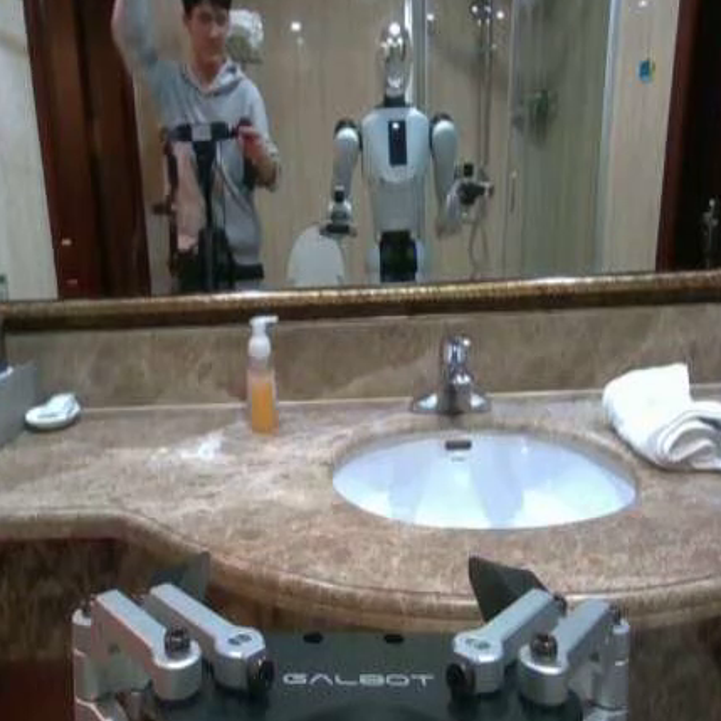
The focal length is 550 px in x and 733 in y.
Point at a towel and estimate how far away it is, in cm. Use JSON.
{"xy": [669, 419], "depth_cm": 69.0}
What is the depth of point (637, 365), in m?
0.92
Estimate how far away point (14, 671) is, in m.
0.74
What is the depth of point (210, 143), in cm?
175.3
